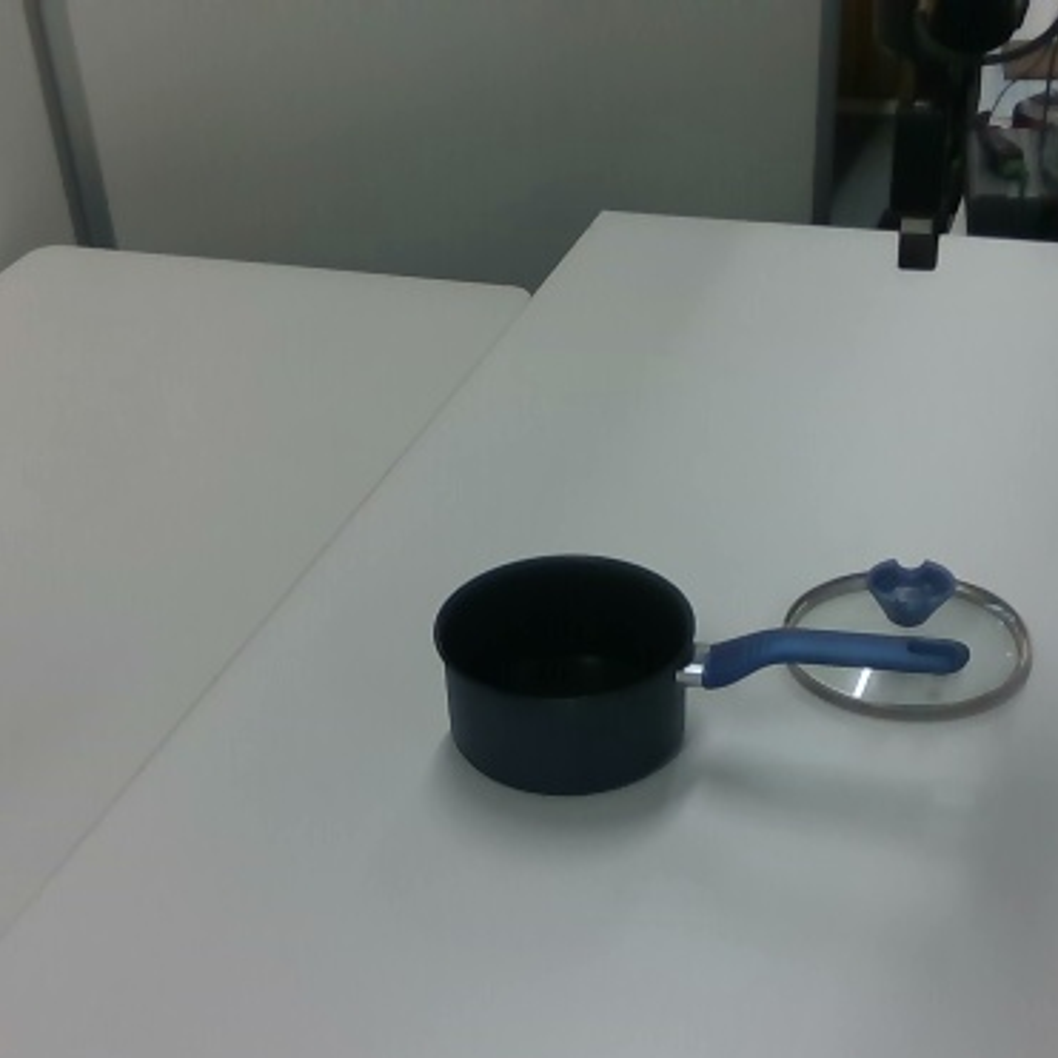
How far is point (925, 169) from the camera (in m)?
0.926
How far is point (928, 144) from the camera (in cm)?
91.9
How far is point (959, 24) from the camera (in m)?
0.908
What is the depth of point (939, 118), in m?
0.910
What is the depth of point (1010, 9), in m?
0.917
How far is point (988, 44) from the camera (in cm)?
91.8
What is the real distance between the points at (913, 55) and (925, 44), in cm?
0.9
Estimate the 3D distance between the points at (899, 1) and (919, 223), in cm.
11.7
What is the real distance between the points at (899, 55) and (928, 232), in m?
0.095
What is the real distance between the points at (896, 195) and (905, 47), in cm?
7.6
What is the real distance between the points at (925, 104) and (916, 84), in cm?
1.9
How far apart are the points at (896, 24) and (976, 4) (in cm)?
4.2
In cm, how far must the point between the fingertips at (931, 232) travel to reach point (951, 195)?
4.4
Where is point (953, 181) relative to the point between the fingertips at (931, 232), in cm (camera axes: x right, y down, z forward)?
1.9, -3.6, 2.1
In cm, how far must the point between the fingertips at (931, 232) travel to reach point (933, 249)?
5.2
